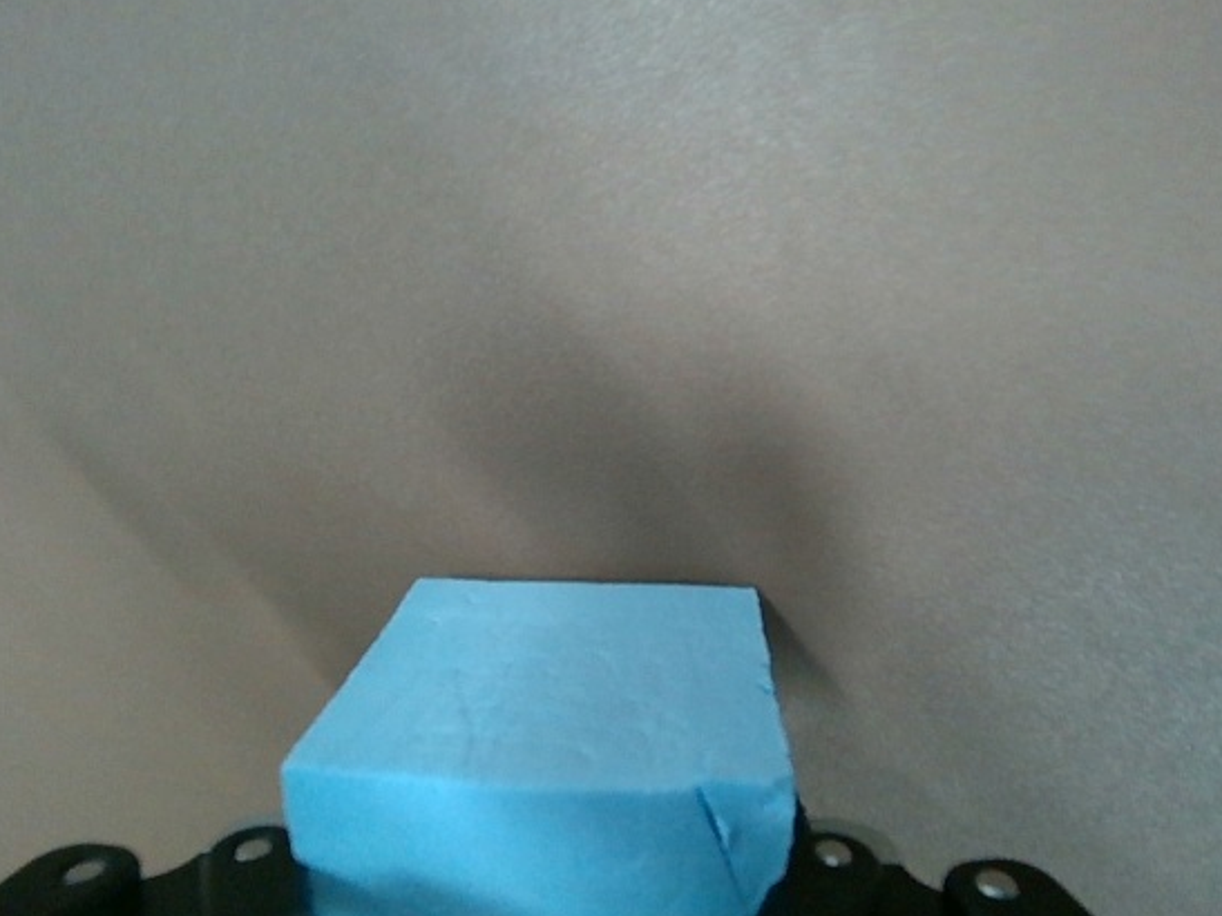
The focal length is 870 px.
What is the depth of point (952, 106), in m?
0.135
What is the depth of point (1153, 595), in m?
0.147
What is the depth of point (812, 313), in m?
0.146
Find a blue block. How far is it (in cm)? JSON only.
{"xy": [539, 798], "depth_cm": 10.3}
